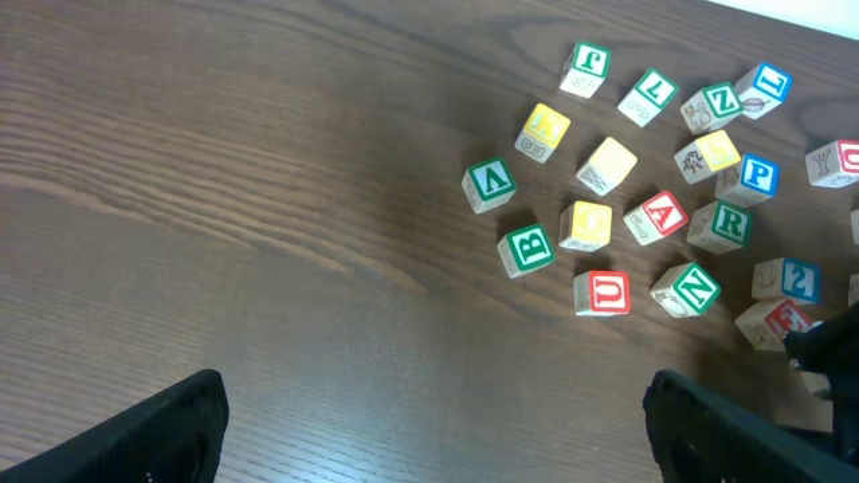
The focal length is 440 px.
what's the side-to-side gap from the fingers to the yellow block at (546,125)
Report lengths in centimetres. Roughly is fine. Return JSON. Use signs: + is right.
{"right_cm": 9}

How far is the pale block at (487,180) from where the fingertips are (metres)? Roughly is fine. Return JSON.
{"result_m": 0.25}

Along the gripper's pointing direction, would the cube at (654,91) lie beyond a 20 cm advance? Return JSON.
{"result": true}

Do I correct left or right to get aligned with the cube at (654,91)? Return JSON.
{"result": "right"}

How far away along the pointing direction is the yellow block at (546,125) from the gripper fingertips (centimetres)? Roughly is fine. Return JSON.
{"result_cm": 28}

